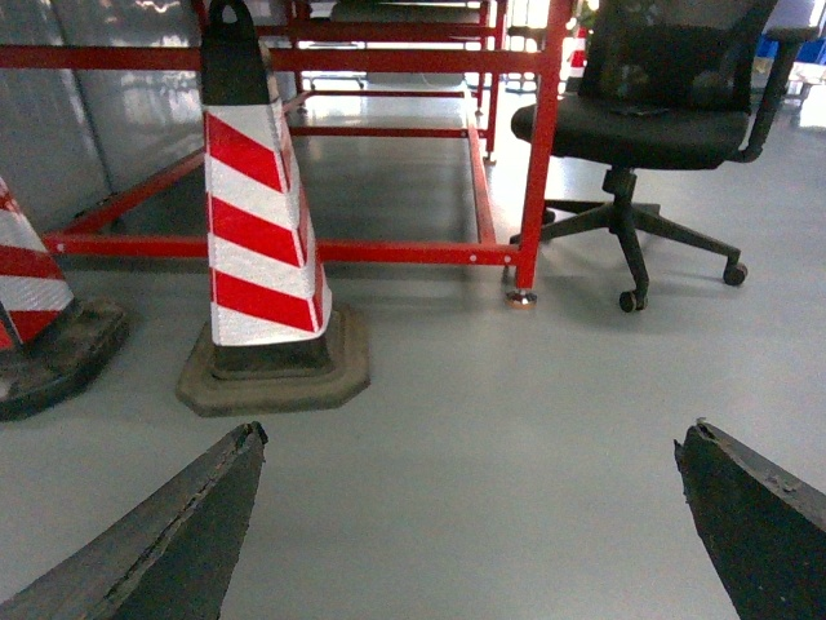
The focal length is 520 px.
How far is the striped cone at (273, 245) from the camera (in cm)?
89.9
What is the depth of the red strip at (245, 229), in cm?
85.0
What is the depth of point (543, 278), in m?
1.443
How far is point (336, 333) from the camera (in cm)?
110.2
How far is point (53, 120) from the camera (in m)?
1.484
